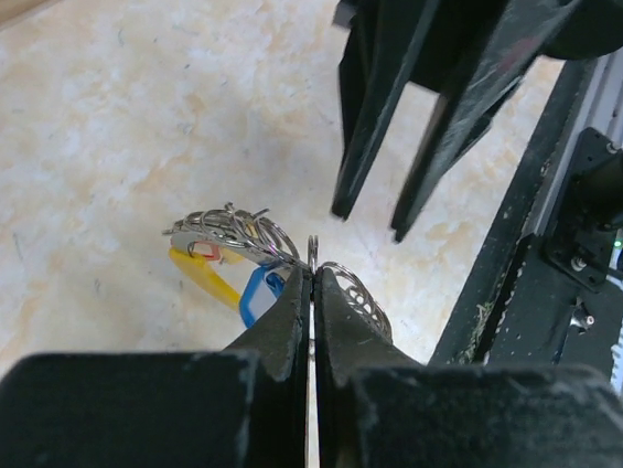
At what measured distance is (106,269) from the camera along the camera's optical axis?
290 millimetres

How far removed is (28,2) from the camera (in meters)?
0.326

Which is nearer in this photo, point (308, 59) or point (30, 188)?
point (30, 188)

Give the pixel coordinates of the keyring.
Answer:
(243, 226)

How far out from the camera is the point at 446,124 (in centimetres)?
11.7

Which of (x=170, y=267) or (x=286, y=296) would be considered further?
(x=170, y=267)

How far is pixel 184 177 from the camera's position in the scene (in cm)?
32.9

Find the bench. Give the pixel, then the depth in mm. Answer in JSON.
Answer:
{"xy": [86, 135], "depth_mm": 317}

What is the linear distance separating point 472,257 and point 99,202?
0.309 m

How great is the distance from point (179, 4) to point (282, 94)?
0.125 metres

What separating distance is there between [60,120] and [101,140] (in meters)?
0.033

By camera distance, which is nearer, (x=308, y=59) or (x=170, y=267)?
(x=170, y=267)

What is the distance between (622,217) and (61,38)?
0.524m

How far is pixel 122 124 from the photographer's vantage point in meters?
0.329

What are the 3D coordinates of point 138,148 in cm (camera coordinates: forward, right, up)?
(32.6, -13.2, 6.5)

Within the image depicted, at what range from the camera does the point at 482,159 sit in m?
0.433

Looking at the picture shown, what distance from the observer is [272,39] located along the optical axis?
1.323 feet

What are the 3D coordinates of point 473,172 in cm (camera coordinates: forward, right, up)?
(42.3, 16.0, 6.1)

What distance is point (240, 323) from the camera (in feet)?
1.000
